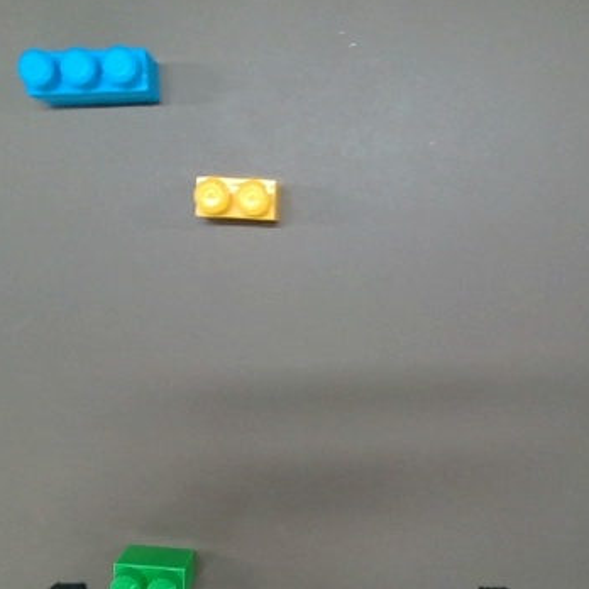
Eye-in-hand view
From this vantage point, how far off is the blue brick at [121, 75]?
1. 48.3 cm
2. 23.6 cm
3. 98.8 cm
4. 11.5 cm
=> 1. 48.3 cm
need width of the yellow block at [222, 197]
1. 0.9 cm
2. 1.4 cm
3. 2.1 cm
4. 3.1 cm
=> 4. 3.1 cm
Measure the blue brick at [121, 75] for me, longest side.
1. 30.7 cm
2. 53.8 cm
3. 17.5 cm
4. 10.0 cm
=> 4. 10.0 cm
Let me know the length of the yellow block at [222, 197].
1. 6.3 cm
2. 1.6 cm
3. 3.2 cm
4. 0.8 cm
=> 1. 6.3 cm
Depth reading at the green two-stud brick at [154, 572]?
1. 98.0 cm
2. 56.4 cm
3. 32.5 cm
=> 2. 56.4 cm
Based on this photo, what's the distance between the green two-stud brick at [154, 572] and the yellow block at [222, 197]?
1. 187.3 cm
2. 104.2 cm
3. 58.0 cm
4. 32.3 cm
=> 4. 32.3 cm
